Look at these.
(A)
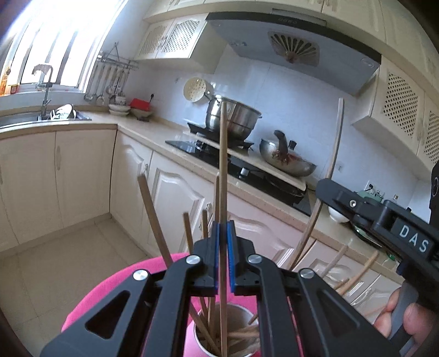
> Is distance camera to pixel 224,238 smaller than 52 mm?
no
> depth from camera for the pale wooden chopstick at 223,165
The camera is 125 mm from the pale wooden chopstick at 223,165.
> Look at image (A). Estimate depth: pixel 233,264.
Estimated at 76 mm.
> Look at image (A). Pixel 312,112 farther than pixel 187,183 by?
181 mm more distance.
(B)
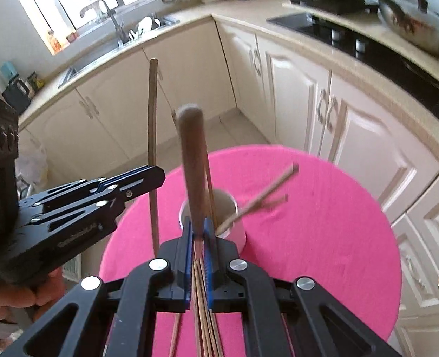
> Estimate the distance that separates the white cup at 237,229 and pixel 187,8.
Estimated: 1553 mm.
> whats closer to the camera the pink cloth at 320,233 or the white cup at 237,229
The white cup, I think.
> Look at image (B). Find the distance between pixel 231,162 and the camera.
Estimated at 454 mm.
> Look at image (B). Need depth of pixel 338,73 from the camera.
Roughly 472 mm from the viewpoint.
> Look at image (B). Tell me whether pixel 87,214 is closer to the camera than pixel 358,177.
yes
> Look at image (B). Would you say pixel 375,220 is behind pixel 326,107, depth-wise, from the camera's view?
no
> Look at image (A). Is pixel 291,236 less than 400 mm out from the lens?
no
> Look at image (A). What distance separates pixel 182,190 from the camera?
Depth: 731 mm.
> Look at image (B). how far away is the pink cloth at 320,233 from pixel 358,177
Just about 425 mm.
